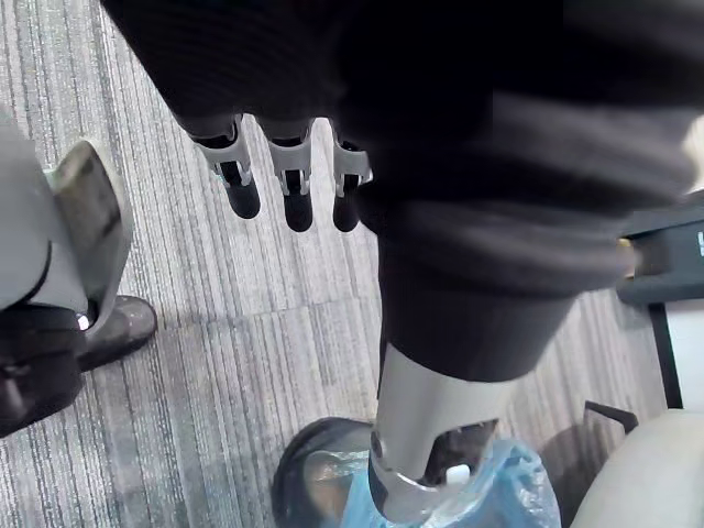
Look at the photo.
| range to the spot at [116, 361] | 13.8in |
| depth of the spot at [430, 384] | 2.9in |
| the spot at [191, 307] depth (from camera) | 15.8in |
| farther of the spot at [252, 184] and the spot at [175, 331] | The spot at [175, 331] |
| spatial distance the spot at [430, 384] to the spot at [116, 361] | 15.5in |
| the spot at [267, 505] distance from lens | 16.2in |
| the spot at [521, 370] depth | 2.8in |
